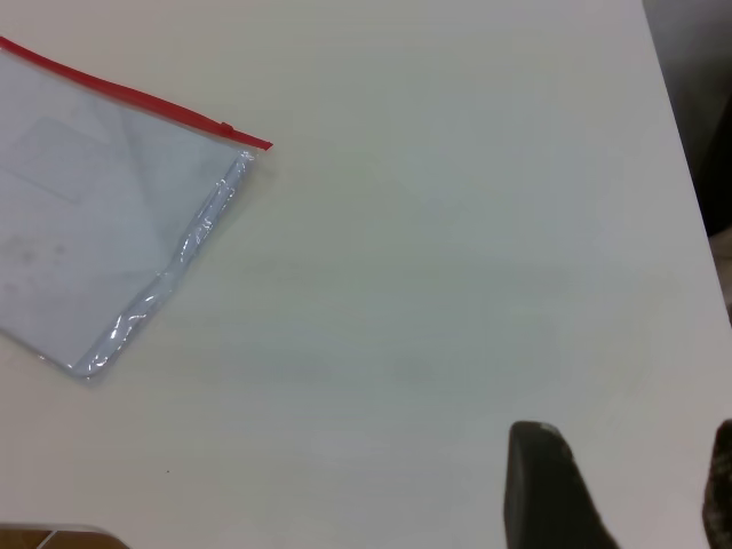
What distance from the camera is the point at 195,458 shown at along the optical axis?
467 millimetres

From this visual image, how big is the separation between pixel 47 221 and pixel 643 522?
1.591 ft

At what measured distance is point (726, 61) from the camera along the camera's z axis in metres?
1.01

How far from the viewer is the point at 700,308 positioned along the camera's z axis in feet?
1.72

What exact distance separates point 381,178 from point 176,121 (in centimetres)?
18.6

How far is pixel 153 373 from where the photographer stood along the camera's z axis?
1.630 feet

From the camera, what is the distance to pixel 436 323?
0.52 meters

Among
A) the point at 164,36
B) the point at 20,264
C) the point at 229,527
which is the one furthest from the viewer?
the point at 164,36

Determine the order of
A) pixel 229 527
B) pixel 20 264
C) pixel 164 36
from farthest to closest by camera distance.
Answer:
pixel 164 36
pixel 20 264
pixel 229 527

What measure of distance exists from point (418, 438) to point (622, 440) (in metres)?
0.14

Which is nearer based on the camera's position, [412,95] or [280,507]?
[280,507]

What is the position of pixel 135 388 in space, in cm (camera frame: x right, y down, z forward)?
(-15.7, 7.6, 49.1)

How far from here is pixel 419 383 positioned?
1.623 ft

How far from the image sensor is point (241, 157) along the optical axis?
0.59 metres

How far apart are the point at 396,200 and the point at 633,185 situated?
19.8cm

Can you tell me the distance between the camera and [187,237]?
0.55m

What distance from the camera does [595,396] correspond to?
0.49 meters

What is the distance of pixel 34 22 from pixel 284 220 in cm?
33.3

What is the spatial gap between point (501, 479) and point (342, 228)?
0.23 m

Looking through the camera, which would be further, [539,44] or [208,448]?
[539,44]

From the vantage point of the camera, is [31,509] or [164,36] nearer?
[31,509]

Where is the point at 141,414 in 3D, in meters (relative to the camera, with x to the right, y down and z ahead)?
(-0.150, 0.093, 0.482)

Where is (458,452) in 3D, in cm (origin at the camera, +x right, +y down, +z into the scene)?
(6.6, 11.6, 47.1)
